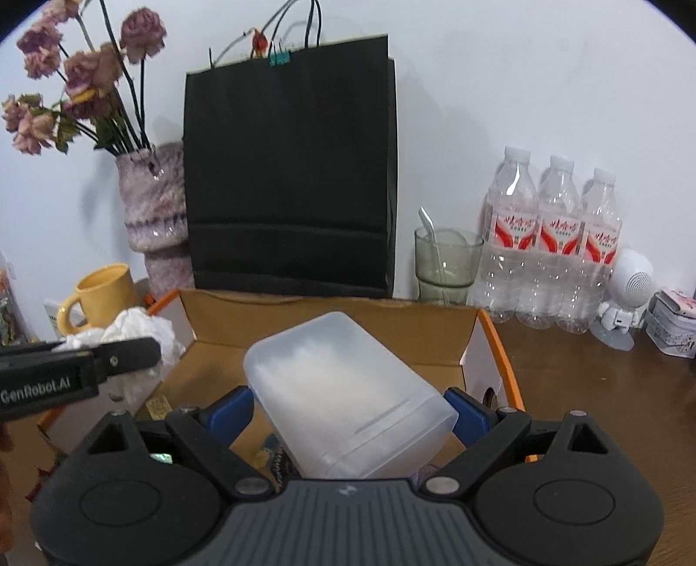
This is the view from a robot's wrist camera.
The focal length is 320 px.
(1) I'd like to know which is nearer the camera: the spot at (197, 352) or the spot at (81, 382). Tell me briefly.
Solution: the spot at (81, 382)
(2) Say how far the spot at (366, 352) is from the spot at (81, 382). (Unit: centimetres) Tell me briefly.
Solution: About 12.2cm apart.
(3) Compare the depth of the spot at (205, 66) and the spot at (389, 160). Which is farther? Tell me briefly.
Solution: the spot at (205, 66)
